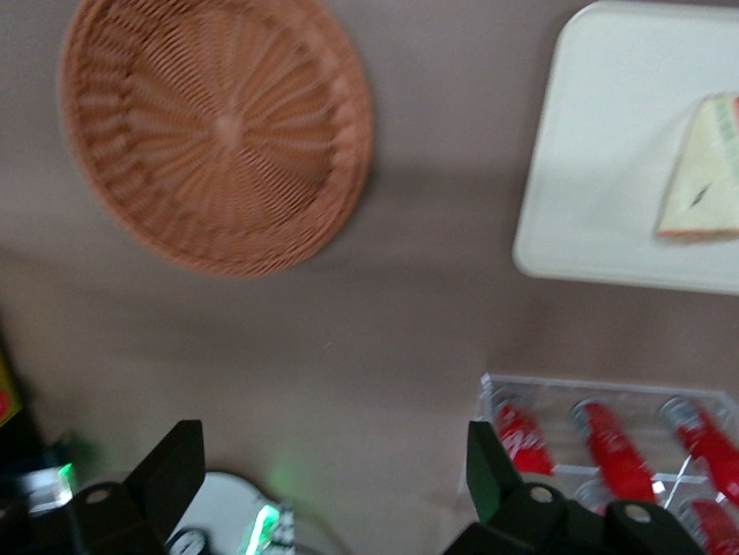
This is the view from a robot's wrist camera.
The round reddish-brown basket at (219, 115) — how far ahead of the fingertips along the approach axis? 326 millimetres.
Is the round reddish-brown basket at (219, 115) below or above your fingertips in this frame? Above.
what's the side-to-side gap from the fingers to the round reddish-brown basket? 142 millimetres to the left.
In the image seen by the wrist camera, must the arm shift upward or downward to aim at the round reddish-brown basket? Up.
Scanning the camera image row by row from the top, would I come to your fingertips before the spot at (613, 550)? Yes.
